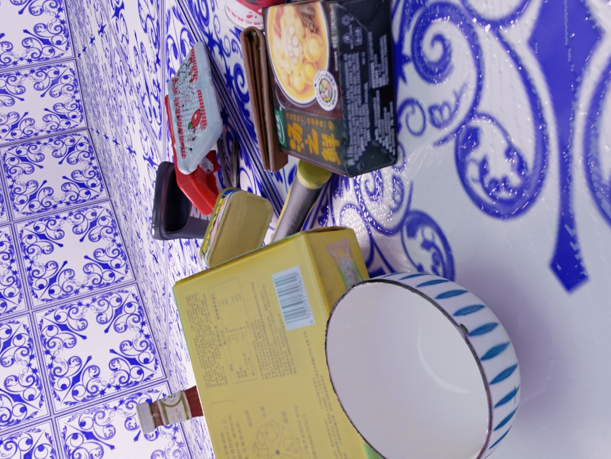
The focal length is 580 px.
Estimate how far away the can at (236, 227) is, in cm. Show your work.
Edge pixels: (235, 188), (207, 268)
Real span ≈ 9.6 cm
Apparent span = √((235 - 207)² + (268 - 188)²) = 85 px
Distance = focal length · real span / apparent span = 580 · 9.6 / 85 = 65.5 cm
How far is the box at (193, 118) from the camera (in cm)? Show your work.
Edge pixels: (186, 59), (209, 215)
Real span ≈ 20.0 cm
Apparent span = √((209 - 186)² + (215 - 59)²) = 158 px
Distance = focal length · real span / apparent span = 580 · 20.0 / 158 = 73.4 cm
